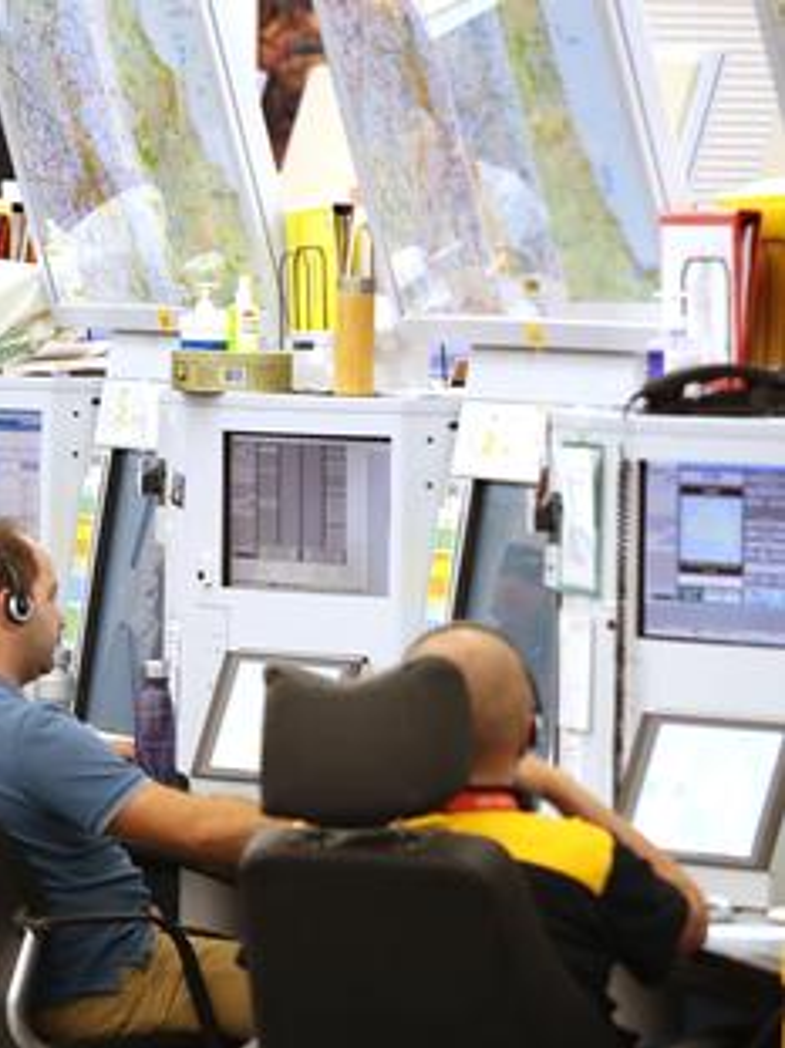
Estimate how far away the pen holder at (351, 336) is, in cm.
1182.8
